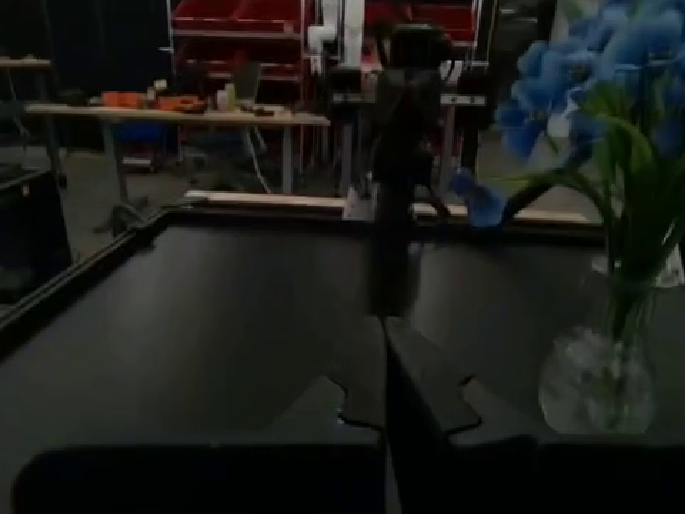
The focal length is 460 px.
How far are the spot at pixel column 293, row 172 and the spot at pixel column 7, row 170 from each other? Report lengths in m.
1.57

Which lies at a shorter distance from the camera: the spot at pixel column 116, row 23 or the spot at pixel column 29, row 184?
spot at pixel column 29, row 184

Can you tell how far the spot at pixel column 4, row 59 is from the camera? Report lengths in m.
3.20

